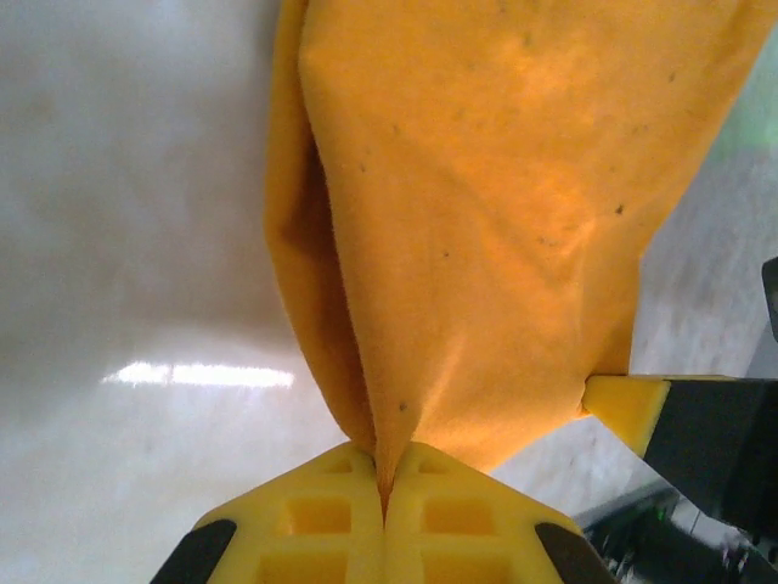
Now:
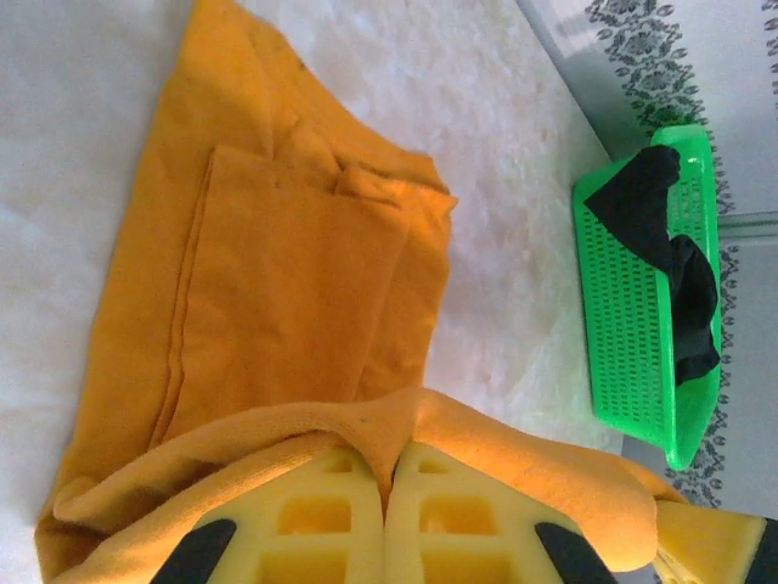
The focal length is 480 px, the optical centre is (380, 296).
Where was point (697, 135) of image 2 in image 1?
out of view
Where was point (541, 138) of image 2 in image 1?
out of view
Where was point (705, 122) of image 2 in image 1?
out of view
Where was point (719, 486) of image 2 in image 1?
out of view
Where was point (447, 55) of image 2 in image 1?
out of view
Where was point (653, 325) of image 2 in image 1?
out of view
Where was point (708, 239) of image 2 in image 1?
out of view
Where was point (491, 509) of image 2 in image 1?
on the gripper
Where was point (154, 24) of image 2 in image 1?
out of view
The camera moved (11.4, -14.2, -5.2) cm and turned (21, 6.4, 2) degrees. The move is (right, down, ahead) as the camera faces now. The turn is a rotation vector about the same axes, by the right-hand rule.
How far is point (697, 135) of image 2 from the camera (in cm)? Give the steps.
Same point in image 1: out of view, so can't triangulate
Estimated depth ≈ 55.6 cm
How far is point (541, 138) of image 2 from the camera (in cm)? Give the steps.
Same point in image 1: out of view, so can't triangulate
Estimated depth ≈ 48.3 cm
